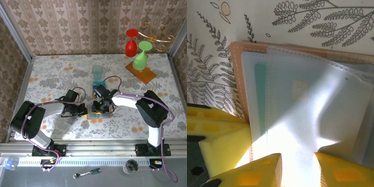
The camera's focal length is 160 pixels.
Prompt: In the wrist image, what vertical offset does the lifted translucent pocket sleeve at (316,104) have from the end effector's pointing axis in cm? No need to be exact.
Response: In the gripper's frame, the lifted translucent pocket sleeve at (316,104) sits relative to its pointing line, up or down, at 3 centimeters up.

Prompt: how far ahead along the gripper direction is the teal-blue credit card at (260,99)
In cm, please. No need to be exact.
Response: The forward distance from the fingertips along the gripper's axis to the teal-blue credit card at (260,99) is 2 centimeters.

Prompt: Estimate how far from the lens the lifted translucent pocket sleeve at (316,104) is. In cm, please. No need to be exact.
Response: From where the picture was taken, the lifted translucent pocket sleeve at (316,104) is about 8 centimeters away.

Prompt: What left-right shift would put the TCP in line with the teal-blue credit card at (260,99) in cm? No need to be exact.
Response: The left-right offset of the teal-blue credit card at (260,99) with respect to the end effector is 2 centimeters to the left.

